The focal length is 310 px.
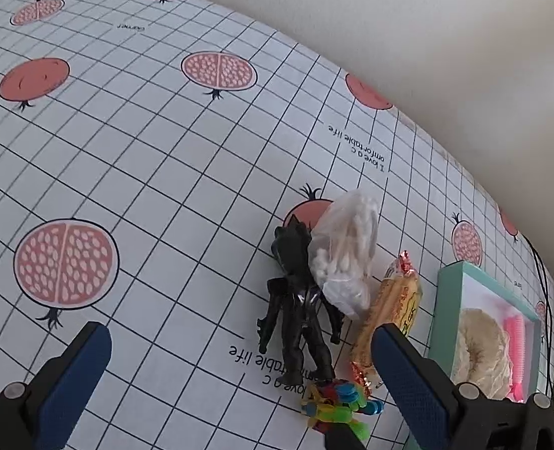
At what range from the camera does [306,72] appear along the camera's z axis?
1.000 feet

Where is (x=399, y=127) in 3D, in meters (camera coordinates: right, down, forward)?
(0.145, -0.114, 0.330)

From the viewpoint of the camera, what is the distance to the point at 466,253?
0.301m

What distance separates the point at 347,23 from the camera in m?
0.330

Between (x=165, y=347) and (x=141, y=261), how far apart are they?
55 millimetres

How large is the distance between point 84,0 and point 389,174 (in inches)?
15.96

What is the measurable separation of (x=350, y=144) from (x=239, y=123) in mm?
109

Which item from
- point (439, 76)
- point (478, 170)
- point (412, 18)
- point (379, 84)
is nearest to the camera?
point (412, 18)

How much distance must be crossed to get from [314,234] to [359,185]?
0.360ft

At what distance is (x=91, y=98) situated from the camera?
0.201m

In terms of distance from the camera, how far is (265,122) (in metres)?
0.254

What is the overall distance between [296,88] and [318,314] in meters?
0.214

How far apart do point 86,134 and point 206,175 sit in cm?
9.8

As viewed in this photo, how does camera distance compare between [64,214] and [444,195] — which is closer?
[64,214]

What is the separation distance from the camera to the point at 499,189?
41.5 centimetres

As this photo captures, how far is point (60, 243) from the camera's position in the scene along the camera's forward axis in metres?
0.157

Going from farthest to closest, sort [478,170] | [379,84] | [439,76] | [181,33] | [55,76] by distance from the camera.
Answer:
1. [478,170]
2. [379,84]
3. [439,76]
4. [181,33]
5. [55,76]

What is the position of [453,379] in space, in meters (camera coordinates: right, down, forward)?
(0.155, 0.127, 0.207)

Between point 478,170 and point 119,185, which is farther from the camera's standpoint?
point 478,170

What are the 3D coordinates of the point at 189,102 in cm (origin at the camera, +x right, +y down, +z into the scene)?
(-7.0, -10.2, 23.3)

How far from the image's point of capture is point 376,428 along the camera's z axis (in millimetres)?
191

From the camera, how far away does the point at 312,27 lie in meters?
0.351

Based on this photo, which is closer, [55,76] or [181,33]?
[55,76]
